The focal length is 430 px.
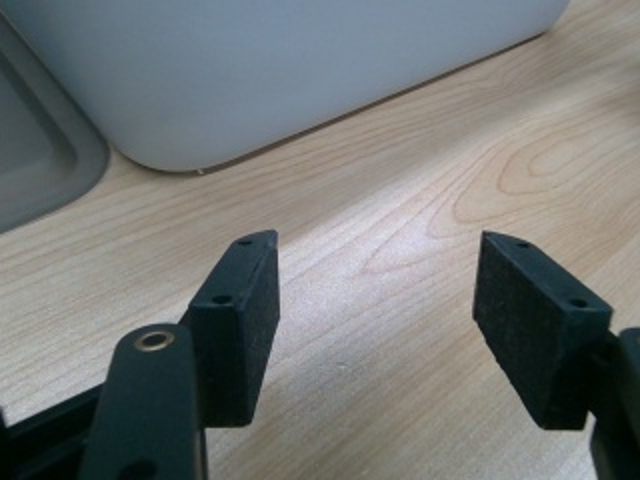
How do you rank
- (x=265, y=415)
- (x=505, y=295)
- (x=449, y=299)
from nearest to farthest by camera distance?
(x=505, y=295) → (x=265, y=415) → (x=449, y=299)

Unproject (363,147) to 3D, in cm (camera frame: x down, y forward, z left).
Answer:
(-4.0, 18.4, -1.8)

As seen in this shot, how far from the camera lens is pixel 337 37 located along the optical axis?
15.5 centimetres

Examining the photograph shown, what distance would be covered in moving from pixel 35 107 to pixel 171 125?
0.243 ft

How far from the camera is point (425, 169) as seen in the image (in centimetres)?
18.0

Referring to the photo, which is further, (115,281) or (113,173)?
(113,173)

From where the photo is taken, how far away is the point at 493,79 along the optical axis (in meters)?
0.235

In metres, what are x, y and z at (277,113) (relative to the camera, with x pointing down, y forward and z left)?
(-0.047, 0.162, 0.016)

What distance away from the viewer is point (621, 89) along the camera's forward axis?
246 mm

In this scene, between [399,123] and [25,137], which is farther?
[399,123]

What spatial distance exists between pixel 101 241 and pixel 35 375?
0.044 m

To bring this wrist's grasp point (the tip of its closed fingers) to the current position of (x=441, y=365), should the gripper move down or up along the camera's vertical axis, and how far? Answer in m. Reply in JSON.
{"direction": "down", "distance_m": 0.030}

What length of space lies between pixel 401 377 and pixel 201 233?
0.258 ft

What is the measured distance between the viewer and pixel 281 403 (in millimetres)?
113

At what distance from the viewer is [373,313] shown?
0.437 ft

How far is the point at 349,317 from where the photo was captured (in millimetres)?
132

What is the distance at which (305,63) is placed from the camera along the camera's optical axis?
0.154 metres

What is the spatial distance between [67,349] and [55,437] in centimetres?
6.5

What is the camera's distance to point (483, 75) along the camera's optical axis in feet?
0.775

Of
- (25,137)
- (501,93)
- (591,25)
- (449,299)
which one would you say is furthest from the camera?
(591,25)

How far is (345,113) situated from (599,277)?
0.120 m

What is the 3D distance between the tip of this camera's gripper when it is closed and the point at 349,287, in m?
0.028

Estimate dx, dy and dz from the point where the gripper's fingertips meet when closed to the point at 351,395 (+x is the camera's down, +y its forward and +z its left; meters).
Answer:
(0.035, 0.005, 0.006)

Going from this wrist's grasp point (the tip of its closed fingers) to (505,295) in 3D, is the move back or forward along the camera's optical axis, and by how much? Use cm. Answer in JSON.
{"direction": "back", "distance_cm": 2.8}

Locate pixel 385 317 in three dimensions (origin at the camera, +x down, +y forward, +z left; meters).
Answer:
(0.024, 0.133, -0.020)

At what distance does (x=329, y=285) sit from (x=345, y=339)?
0.063 ft

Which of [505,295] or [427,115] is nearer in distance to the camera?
[505,295]
